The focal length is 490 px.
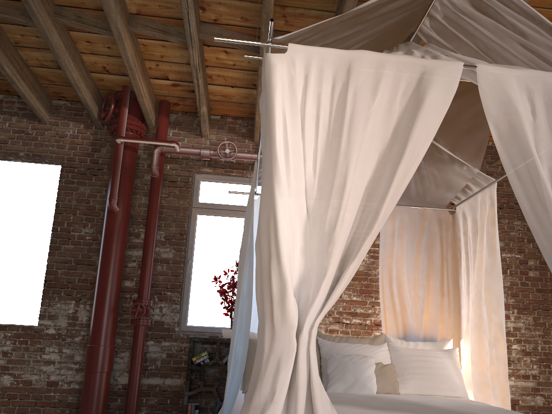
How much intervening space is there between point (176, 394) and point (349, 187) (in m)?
3.87

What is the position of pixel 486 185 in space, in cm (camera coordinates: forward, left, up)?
(381, -164, 17)

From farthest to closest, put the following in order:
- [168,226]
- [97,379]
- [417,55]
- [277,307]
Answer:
[168,226] → [97,379] → [417,55] → [277,307]

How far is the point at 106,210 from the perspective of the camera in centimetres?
523

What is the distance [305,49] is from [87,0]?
280 centimetres

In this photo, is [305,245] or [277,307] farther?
[305,245]

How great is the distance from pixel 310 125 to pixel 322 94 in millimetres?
142

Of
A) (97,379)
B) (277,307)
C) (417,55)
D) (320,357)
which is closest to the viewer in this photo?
(277,307)

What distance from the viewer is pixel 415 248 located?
170 inches

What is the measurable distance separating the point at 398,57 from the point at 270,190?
82cm

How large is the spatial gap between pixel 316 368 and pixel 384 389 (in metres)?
1.94

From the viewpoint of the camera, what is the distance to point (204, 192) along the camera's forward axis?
5.72 m

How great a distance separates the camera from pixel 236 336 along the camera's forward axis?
3330mm

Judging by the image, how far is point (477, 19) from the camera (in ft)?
8.56

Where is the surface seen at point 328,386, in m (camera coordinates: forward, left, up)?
(3.49, -0.38, -1.31)

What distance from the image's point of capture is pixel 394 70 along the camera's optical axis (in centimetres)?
218

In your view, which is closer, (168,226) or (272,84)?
(272,84)

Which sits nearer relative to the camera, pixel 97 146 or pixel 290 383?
pixel 290 383

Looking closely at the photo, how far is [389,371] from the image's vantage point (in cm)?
362

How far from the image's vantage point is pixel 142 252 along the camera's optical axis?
540 centimetres

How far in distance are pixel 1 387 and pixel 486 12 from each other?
17.4ft

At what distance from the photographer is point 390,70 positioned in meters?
2.17

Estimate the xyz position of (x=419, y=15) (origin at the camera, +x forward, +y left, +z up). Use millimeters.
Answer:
(2842, -803, 1069)
